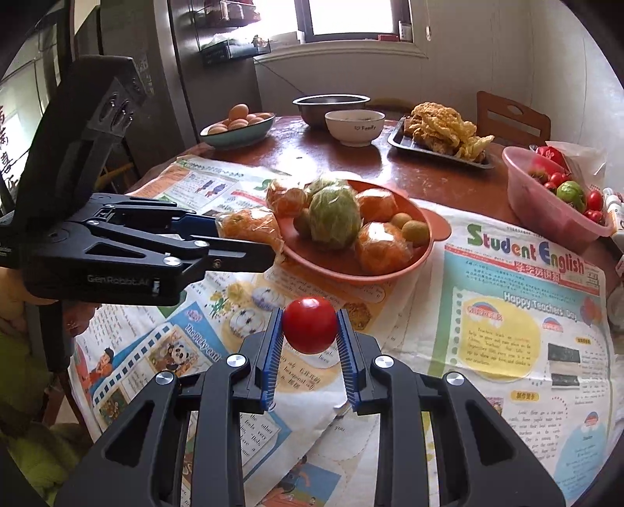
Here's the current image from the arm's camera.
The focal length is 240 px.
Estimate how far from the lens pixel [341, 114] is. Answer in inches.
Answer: 17.0
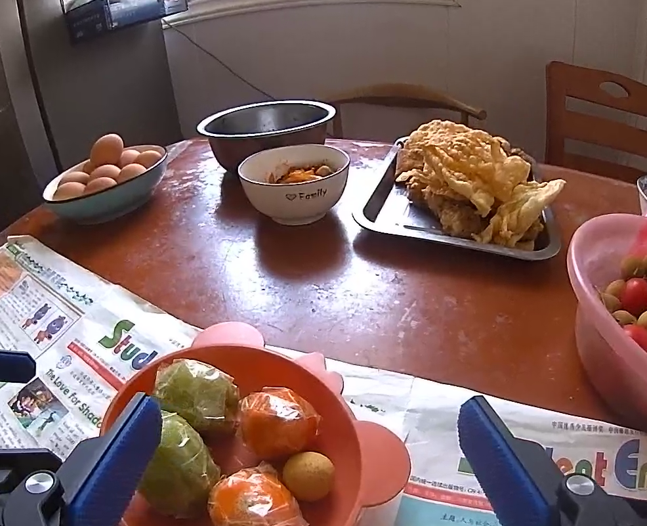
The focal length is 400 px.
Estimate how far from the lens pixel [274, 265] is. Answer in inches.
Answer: 14.2
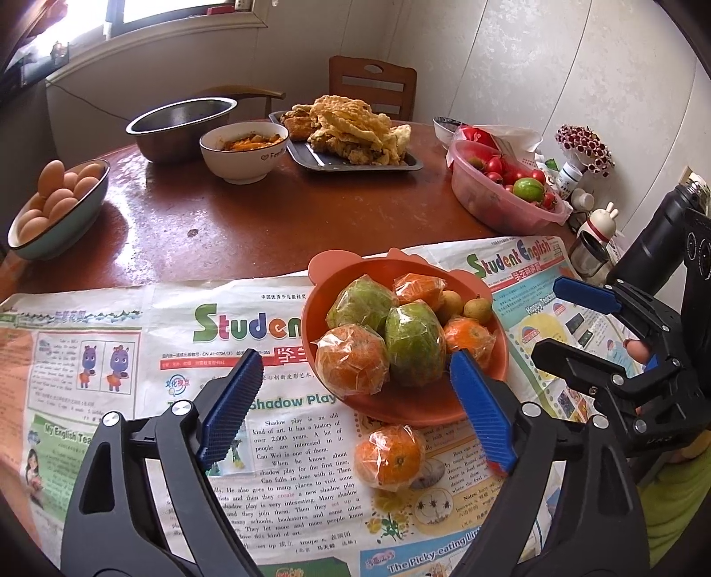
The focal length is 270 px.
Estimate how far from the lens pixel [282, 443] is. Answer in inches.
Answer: 5.6
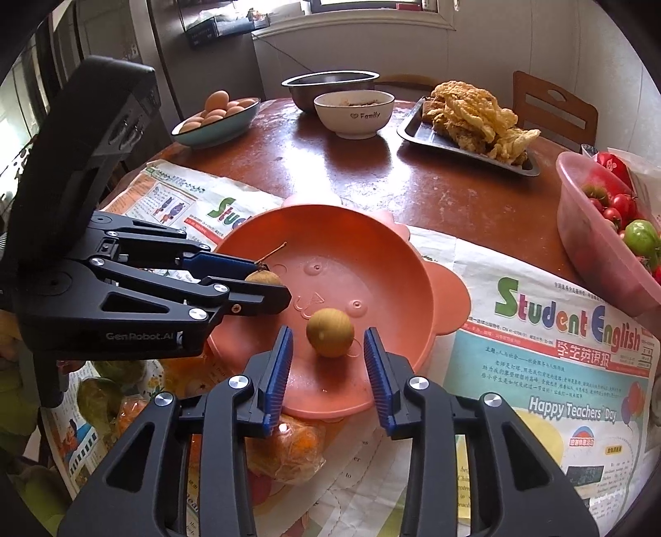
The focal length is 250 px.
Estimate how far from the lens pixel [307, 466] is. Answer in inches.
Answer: 3.3
